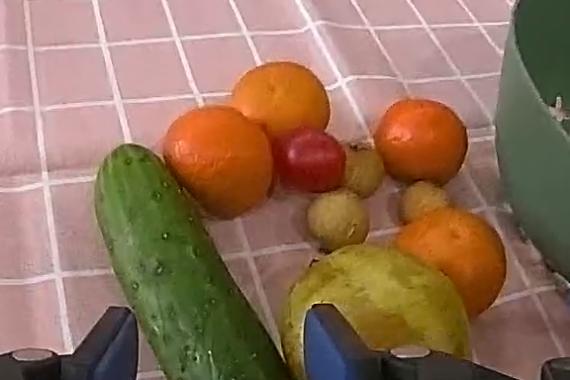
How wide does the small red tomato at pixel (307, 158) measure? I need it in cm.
2.9 cm.

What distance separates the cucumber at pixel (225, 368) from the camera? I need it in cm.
22.8 cm.

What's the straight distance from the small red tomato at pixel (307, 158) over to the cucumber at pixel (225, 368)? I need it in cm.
10.3 cm.

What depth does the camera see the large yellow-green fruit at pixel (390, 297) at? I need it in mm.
223 mm.

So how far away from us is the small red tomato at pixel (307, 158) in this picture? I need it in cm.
29.9 cm.

